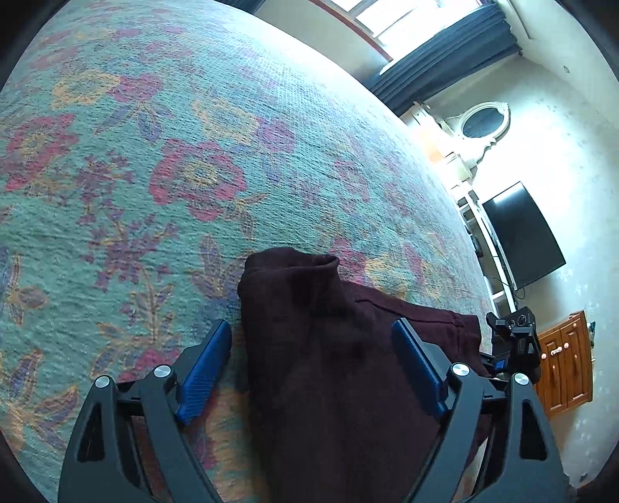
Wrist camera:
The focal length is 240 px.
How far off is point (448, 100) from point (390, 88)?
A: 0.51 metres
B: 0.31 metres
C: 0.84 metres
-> C
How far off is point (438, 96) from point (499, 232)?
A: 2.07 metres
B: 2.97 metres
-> A
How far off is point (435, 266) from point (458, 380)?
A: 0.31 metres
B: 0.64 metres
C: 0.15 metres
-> A
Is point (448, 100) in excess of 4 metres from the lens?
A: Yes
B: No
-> B
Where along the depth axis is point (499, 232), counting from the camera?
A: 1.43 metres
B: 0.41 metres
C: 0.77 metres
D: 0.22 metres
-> A
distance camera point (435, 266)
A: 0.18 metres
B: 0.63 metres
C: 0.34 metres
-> C
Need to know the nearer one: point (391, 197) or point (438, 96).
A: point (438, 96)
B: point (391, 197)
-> B
